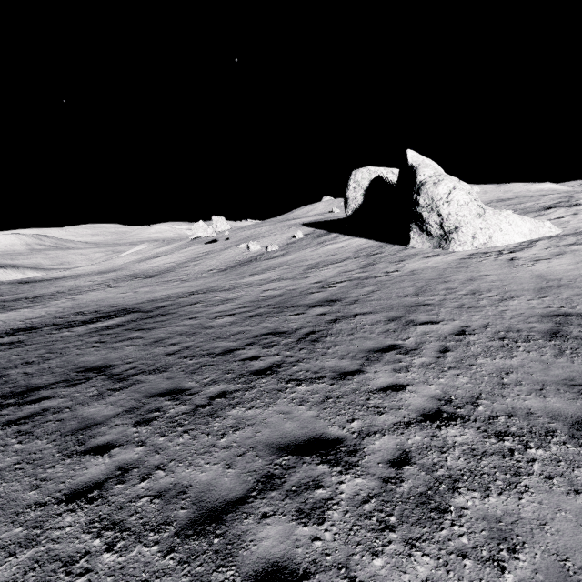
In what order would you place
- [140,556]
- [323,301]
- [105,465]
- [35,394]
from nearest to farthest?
[140,556], [105,465], [35,394], [323,301]

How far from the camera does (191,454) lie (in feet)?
16.3

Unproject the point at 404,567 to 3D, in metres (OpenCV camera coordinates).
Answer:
(1.16, 2.85, 2.99)

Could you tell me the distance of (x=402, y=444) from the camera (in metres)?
4.64

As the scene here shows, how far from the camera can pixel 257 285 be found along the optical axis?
2058 centimetres

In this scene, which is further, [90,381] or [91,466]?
[90,381]

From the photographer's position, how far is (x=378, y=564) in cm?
304

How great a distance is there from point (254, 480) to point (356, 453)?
1.62 m

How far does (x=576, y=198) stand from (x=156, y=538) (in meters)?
38.5

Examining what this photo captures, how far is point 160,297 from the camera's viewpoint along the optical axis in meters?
23.5

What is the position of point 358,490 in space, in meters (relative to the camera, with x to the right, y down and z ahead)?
(0.91, 2.69, 3.92)

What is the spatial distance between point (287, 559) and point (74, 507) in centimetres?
321

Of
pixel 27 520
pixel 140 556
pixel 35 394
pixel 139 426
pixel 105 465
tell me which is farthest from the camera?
pixel 35 394

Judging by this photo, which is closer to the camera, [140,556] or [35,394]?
[140,556]

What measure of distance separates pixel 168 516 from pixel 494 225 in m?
22.1

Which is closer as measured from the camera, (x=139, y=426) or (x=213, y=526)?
(x=213, y=526)

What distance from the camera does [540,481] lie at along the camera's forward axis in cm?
379

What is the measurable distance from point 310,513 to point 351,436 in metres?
1.52

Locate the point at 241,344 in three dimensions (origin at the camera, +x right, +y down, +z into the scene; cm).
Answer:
(-169, 182, 994)

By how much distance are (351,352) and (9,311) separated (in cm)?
3626

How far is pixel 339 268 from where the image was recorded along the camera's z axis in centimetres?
2064

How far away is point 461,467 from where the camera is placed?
13.5 ft

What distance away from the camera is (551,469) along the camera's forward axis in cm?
395
